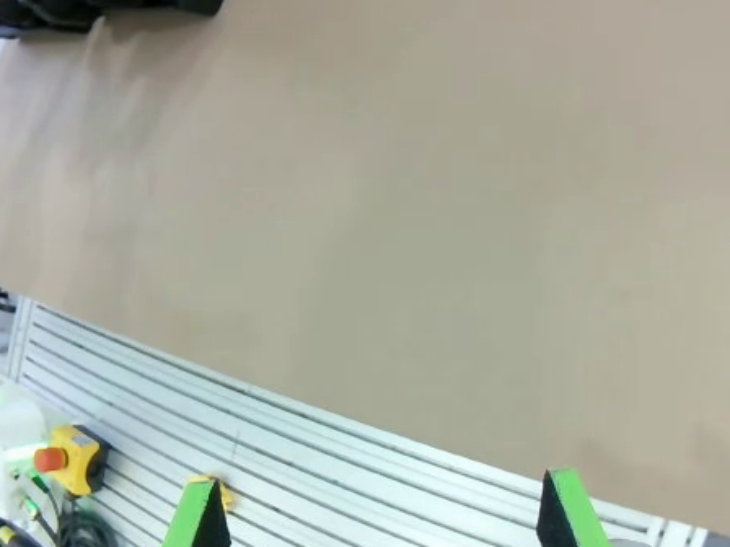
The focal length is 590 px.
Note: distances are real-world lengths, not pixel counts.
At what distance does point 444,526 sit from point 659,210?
37.8cm

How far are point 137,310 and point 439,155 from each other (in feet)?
1.157

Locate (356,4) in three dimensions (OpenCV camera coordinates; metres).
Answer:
(-0.010, -0.266, 0.546)

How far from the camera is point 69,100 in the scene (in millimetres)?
715

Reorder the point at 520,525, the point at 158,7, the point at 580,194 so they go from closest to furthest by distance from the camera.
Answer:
1. the point at 580,194
2. the point at 520,525
3. the point at 158,7

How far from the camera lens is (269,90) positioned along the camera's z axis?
0.571 m

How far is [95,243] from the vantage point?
64.7cm

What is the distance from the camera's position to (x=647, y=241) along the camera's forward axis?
0.411 meters

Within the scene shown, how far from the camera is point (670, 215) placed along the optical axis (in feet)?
1.332

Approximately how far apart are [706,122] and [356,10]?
338 millimetres

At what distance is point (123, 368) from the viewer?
78.8 cm

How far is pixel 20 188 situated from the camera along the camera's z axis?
2.415ft

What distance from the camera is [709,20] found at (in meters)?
0.407

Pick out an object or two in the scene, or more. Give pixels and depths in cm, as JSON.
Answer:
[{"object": "slatted panel", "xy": [323, 469], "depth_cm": 63.9}]

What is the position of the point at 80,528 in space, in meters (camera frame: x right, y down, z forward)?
(-0.429, 0.373, 0.759)

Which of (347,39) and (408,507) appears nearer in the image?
(347,39)

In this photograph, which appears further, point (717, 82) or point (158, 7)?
point (158, 7)

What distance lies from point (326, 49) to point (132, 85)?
0.878 feet
